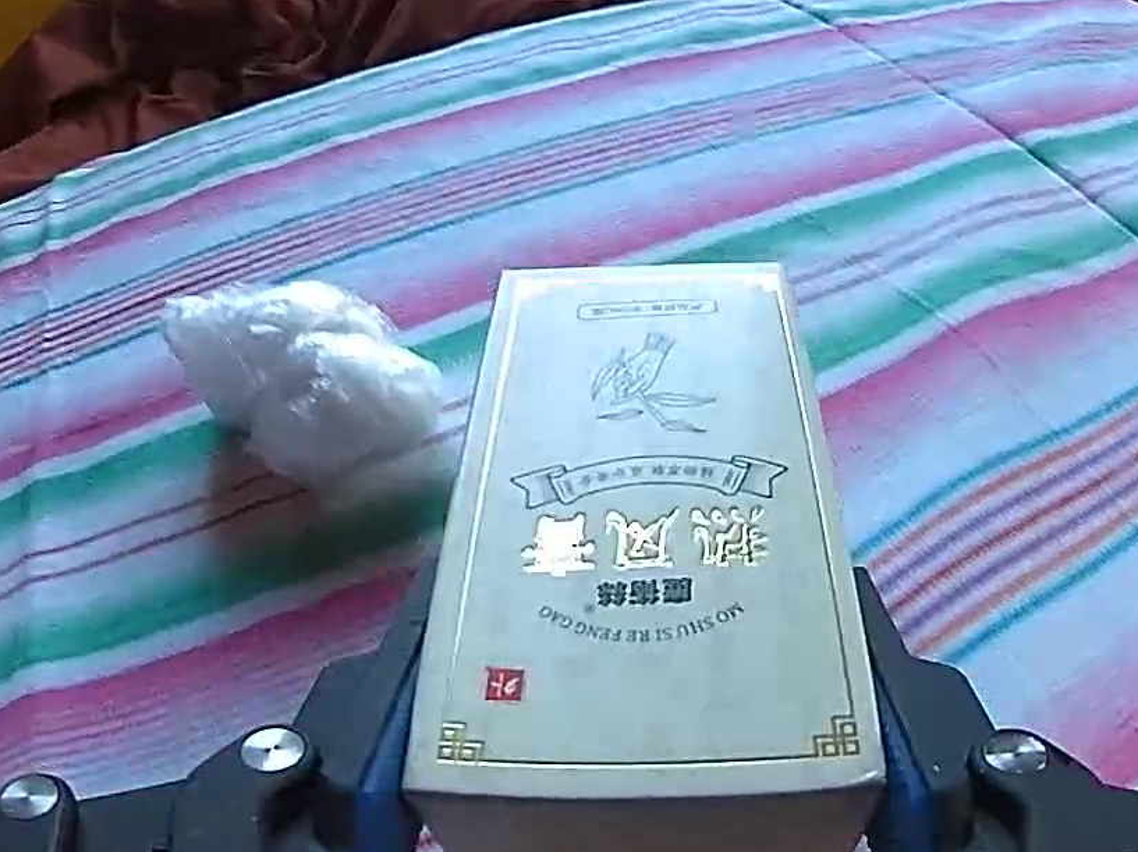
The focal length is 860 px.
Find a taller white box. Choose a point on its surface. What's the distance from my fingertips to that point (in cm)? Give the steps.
Where the fingertips would meet: at (645, 596), depth: about 12.9 cm
Taller white box: at (647, 689), depth: about 8.8 cm
Forward = object depth - fingertip depth = 8.8 - 12.9 = -4.1 cm
Right of the fingertips: about 0.0 cm
Down from the fingertips: about -0.1 cm
Total distance = sqrt(forward^2 + right^2 + down^2) = sqrt((-4.1)^2 + 0.0^2 + (-0.1)^2) = 4.1 cm
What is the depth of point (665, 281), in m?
0.14
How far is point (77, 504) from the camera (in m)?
0.17
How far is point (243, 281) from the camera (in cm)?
23.2
